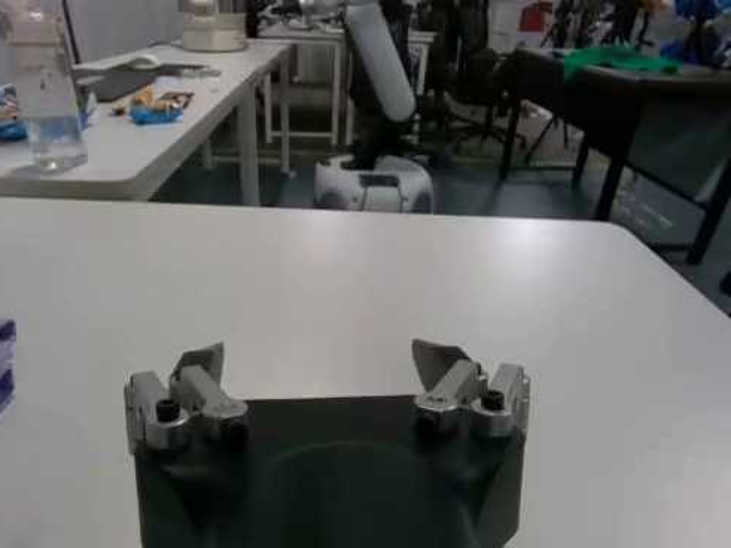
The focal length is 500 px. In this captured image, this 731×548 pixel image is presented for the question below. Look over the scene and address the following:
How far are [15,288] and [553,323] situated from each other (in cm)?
44.6

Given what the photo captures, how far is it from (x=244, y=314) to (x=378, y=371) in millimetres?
119

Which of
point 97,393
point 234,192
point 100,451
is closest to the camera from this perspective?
point 100,451

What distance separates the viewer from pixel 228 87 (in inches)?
50.72

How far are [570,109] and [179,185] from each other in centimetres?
209.7

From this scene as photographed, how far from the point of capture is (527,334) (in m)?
0.39

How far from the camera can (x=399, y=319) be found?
39.7 cm

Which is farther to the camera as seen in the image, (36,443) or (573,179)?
(573,179)

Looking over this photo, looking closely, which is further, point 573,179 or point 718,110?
point 573,179

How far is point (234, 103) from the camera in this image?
1264mm

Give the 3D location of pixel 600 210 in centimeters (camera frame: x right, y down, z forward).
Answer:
(96.0, -25.9, 209.3)

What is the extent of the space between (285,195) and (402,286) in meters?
2.46

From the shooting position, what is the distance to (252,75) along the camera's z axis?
1.56 meters

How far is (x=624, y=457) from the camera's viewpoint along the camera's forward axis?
29.2 cm

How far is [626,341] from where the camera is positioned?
0.39 m

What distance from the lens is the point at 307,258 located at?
1.550 ft

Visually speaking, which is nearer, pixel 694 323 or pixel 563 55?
pixel 694 323

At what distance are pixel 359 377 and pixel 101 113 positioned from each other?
3.006 ft

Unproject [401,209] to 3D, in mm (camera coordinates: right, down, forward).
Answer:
(154, -288, 2223)

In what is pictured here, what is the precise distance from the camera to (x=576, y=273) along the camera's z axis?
0.48m

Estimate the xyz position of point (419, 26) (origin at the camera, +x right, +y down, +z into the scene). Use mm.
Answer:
(412, -1945, 3919)

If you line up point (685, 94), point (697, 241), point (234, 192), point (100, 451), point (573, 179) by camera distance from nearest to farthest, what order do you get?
point (100, 451) < point (685, 94) < point (697, 241) < point (234, 192) < point (573, 179)

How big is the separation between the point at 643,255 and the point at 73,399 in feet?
1.74
